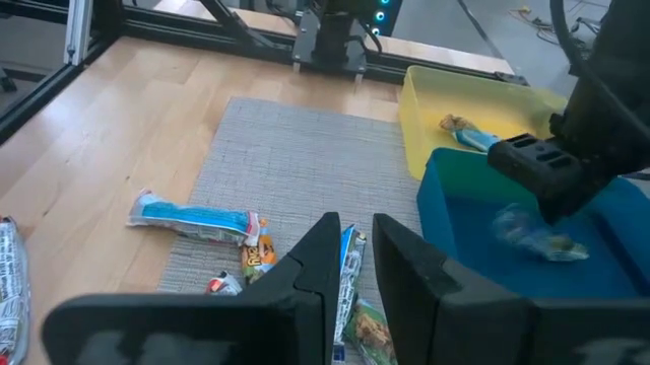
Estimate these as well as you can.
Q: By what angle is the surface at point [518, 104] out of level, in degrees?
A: 80°
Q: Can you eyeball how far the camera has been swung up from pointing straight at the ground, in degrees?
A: 43°
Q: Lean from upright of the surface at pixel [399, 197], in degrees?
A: 90°
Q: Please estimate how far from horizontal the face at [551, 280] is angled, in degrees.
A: 1°
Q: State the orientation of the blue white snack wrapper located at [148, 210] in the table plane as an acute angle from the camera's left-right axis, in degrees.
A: 9°
